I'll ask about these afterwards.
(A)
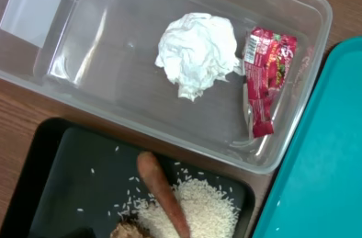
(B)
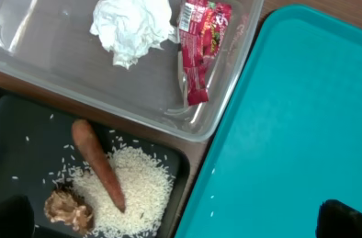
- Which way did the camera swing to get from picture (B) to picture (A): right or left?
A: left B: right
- A
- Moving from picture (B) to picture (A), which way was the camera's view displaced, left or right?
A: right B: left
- B
